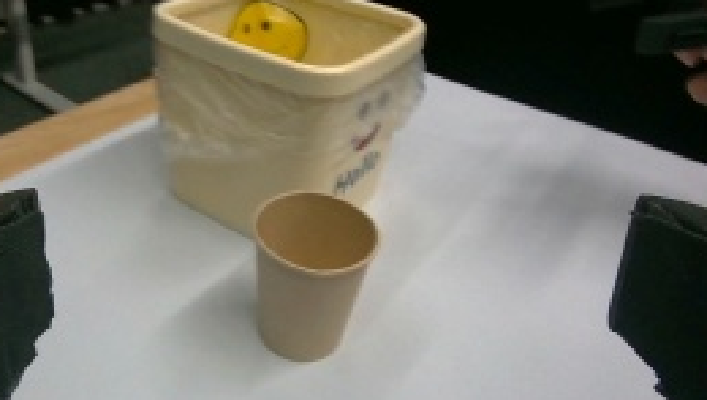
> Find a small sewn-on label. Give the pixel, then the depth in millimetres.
I can't find the small sewn-on label in this picture.
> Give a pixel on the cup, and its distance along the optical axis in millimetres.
[314, 273], 304 millimetres
